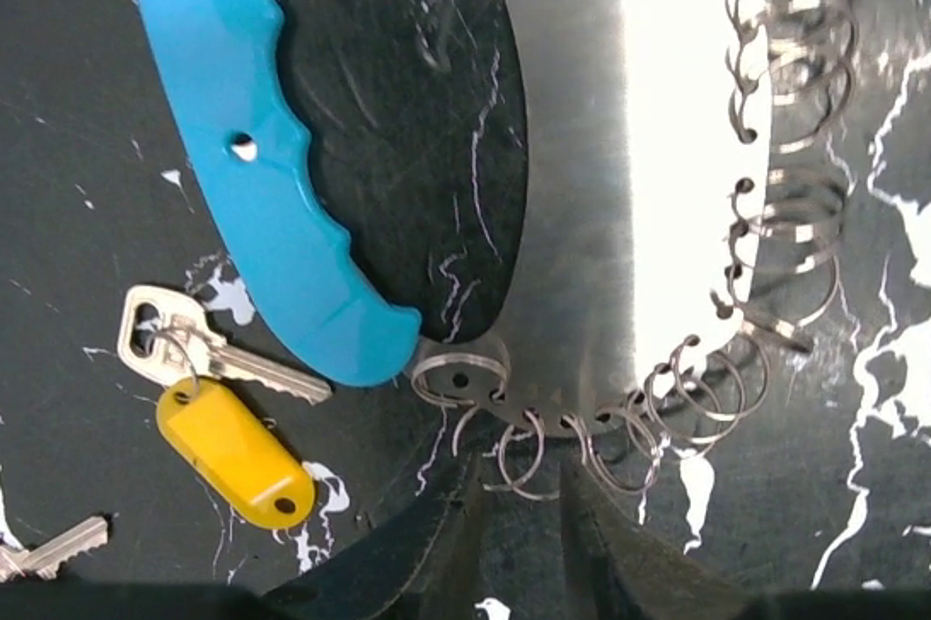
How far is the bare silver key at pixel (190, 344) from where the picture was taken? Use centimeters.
16.5 cm or so.
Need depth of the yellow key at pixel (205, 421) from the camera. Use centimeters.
I'd say 17.0 cm.
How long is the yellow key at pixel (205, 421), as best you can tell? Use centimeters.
Best guess, 4.9 cm.
